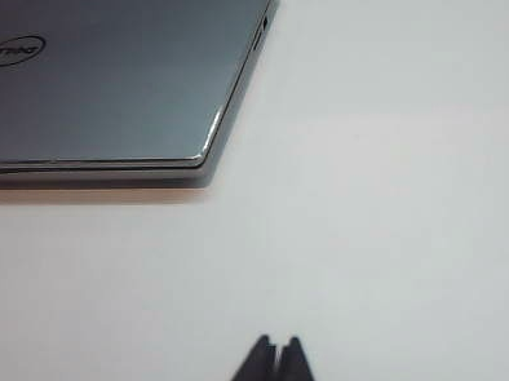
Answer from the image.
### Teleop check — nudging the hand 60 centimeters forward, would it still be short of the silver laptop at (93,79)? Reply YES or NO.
NO

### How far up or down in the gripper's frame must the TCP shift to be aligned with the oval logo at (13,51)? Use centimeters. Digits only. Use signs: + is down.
8.0

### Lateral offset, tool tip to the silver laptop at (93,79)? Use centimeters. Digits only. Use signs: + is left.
14.4

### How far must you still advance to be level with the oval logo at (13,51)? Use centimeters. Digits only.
30.2

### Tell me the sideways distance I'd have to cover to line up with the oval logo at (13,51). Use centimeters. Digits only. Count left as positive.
21.5

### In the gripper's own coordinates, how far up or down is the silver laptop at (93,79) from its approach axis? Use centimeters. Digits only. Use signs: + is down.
7.9

